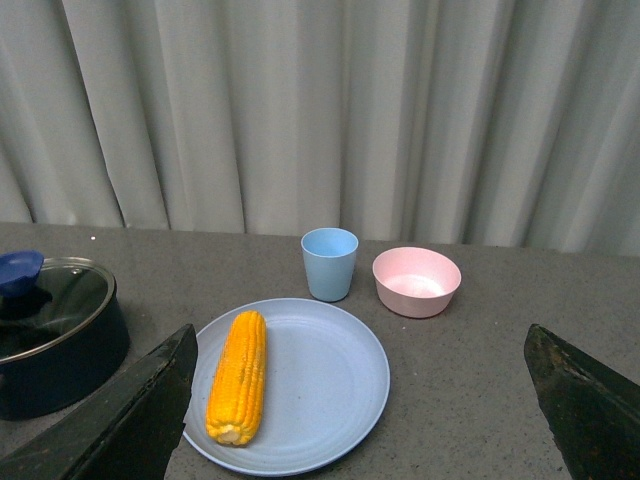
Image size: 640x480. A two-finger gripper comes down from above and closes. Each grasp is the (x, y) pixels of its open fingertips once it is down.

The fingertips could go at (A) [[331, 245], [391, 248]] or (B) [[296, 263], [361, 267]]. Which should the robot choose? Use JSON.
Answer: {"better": "B", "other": "finger_hits_object"}

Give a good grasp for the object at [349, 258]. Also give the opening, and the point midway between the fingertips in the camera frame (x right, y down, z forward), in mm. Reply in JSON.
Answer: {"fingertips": [[297, 258], [361, 259]], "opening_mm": 90, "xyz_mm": [12, 20, 558]}

